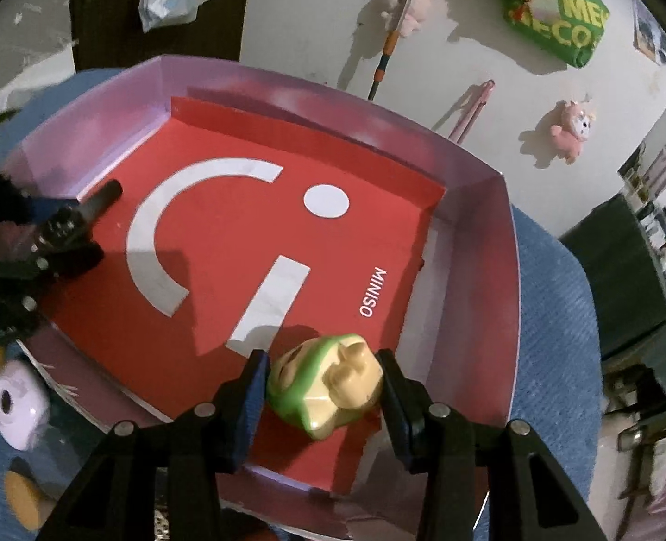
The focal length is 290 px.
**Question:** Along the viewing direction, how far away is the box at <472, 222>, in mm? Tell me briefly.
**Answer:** About 185 mm from the camera.

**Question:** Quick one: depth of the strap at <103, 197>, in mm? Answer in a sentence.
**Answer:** It's roughly 145 mm from the lens.

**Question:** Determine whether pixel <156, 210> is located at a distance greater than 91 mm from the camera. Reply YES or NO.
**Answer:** YES

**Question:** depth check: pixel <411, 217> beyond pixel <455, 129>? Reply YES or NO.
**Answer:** NO

